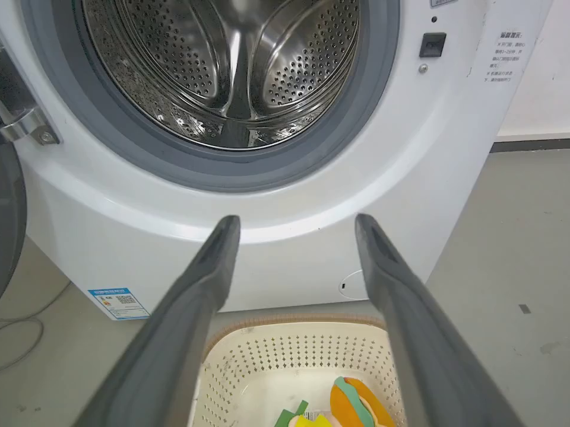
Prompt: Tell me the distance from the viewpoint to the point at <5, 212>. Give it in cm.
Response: 29.6 cm

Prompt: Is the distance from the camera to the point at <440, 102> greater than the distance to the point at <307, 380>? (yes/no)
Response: No

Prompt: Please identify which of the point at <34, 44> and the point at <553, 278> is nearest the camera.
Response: The point at <34, 44>

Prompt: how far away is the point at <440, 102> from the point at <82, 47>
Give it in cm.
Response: 39.2 cm

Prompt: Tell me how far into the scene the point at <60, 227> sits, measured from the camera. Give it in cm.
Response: 39.3 cm

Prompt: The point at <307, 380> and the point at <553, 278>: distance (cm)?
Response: 58.5 cm

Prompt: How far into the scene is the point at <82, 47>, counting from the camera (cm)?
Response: 30.9 cm

